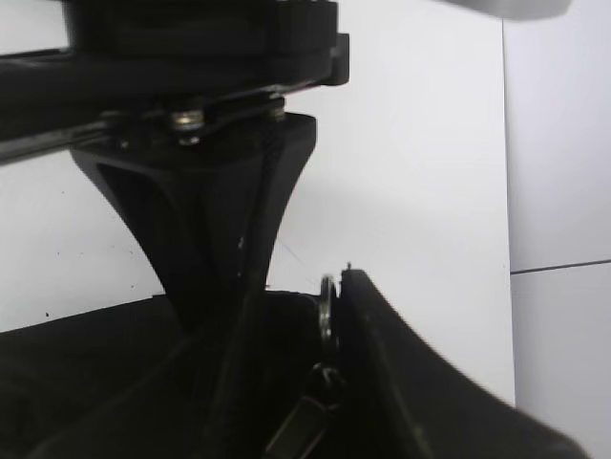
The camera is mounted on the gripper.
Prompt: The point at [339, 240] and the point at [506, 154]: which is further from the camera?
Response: I'd go with the point at [506, 154].

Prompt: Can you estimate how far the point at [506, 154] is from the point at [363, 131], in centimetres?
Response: That's roughly 16.3 cm.

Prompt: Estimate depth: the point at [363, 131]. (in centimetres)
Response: 37.7 cm from the camera.

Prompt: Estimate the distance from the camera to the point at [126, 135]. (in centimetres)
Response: Looks like 10.0 cm.

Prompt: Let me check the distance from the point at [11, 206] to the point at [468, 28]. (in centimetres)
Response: It comes to 41.6 cm.

